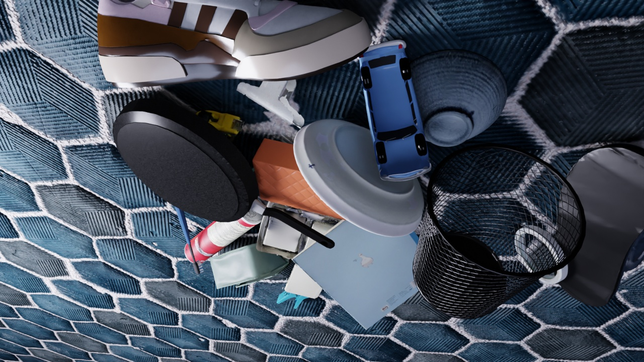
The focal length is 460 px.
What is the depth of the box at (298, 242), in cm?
77.0
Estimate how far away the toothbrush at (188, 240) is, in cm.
82.7
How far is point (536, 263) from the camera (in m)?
0.69
